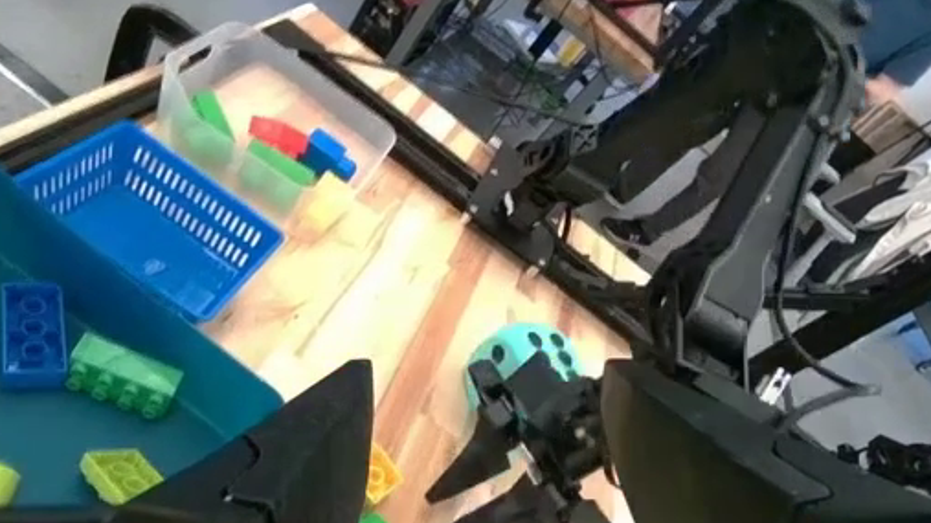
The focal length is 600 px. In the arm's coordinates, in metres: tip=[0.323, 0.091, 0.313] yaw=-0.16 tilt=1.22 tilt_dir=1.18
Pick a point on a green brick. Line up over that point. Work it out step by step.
Green brick: pixel (114, 373)
Where the gripper would land: below the picture
Offset right in the picture ≈ -0.078 m
Offset up in the picture ≈ 0.153 m
Picture right, in the arm's axes = (cos(yaw), sin(yaw)) = (cos(-0.16), sin(-0.16)) = (0.987, -0.159)
Picture up, in the arm's axes = (-sin(yaw), cos(yaw)) = (0.159, 0.987)
Move = offset right × picture right + offset up × picture up = -0.078 × (0.987, -0.159) + 0.153 × (0.159, 0.987) = (-0.053, 0.163) m
Goal = tip + move = (0.323, 0.091) + (-0.053, 0.163) = (0.270, 0.254) m
Distance to move = √((-0.053)² + 0.163²) = 0.171 m
Lined up before the move (within 0.02 m)? 0.171 ≥ 0.02, so no
